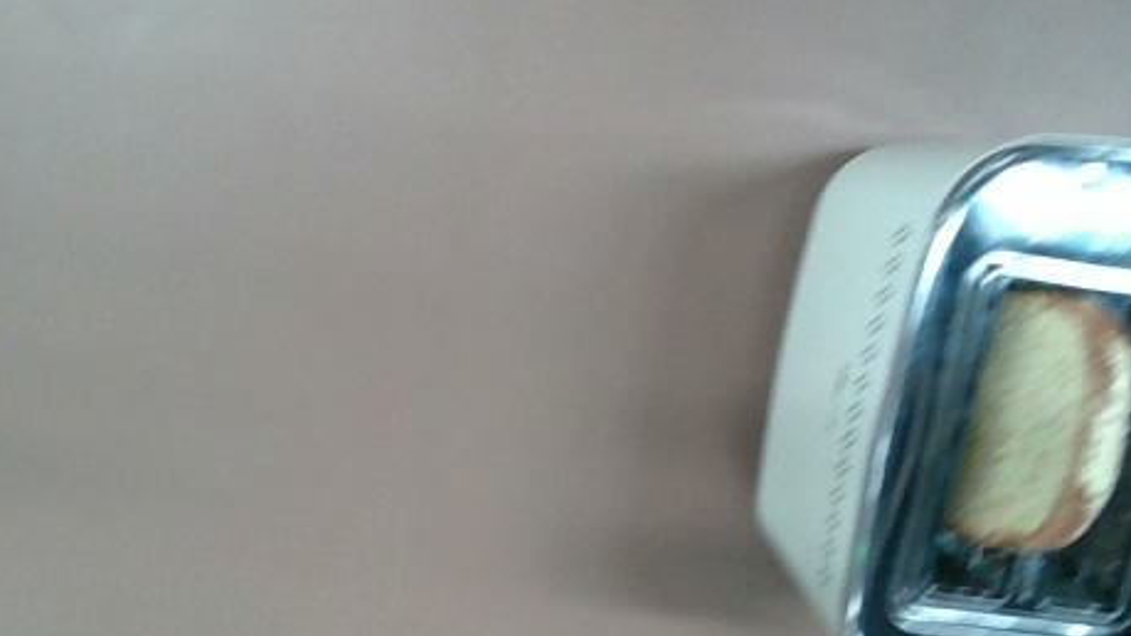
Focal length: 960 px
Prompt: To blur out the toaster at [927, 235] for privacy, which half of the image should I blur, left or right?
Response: right

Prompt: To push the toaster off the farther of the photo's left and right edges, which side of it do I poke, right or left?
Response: right

